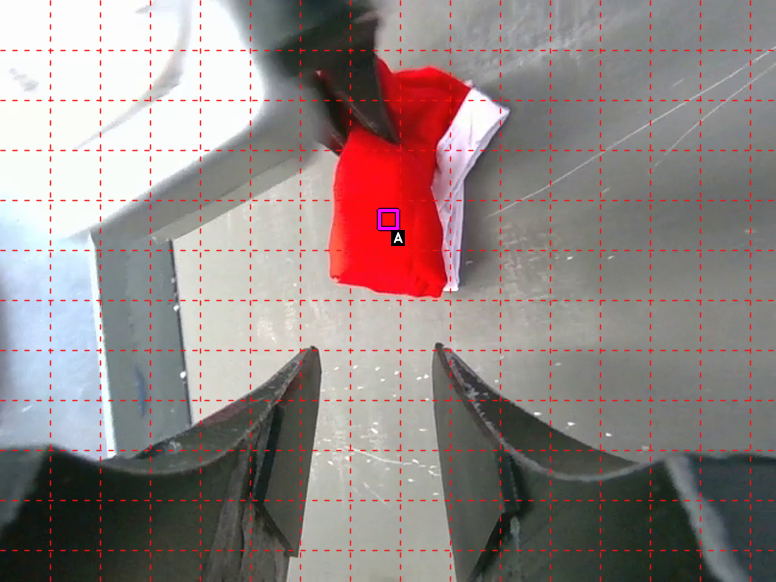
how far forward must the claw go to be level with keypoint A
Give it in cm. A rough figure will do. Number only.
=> 7
